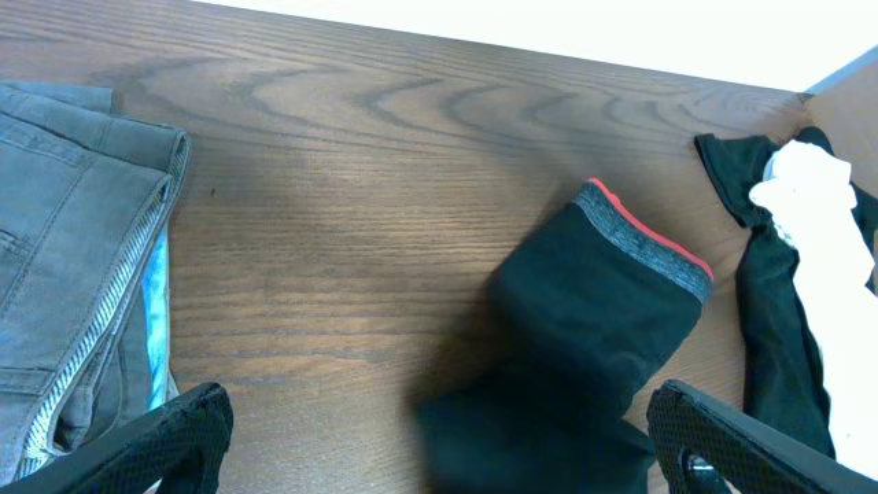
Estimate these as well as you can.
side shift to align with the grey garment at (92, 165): Left by 19.9 centimetres
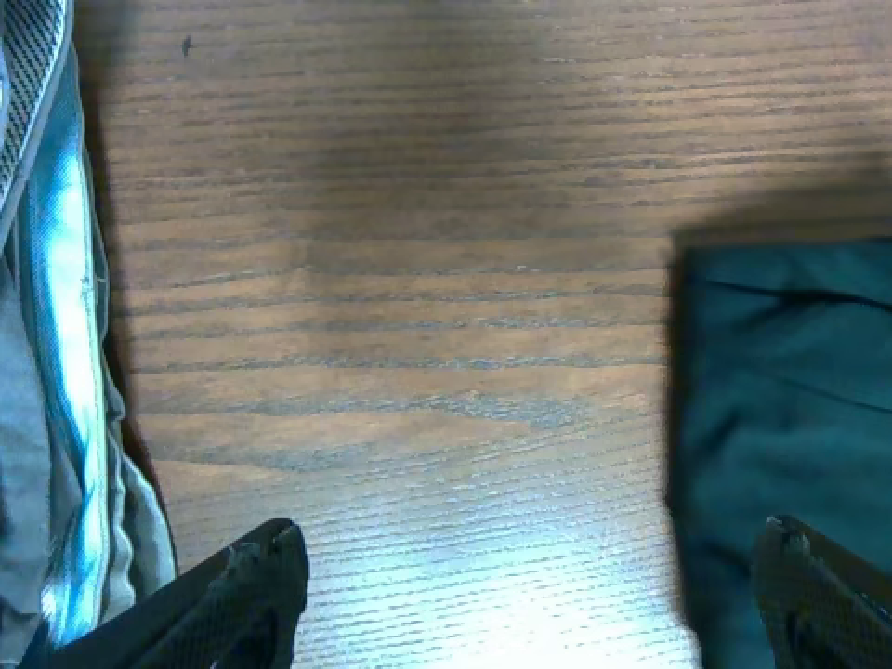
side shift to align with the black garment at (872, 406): Right by 13.3 centimetres
